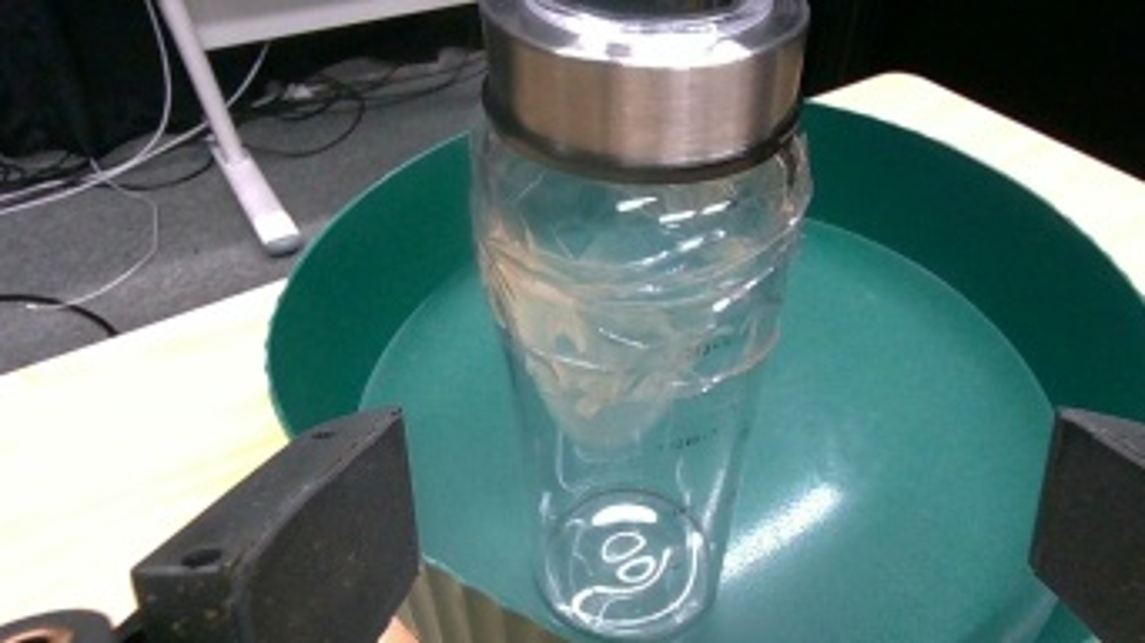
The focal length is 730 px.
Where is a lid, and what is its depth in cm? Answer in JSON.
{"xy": [641, 88], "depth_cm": 9.7}
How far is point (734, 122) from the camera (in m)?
0.10
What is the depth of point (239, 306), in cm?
35.5
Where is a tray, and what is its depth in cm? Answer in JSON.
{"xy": [965, 319], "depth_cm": 31.6}
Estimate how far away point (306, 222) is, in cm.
148.3
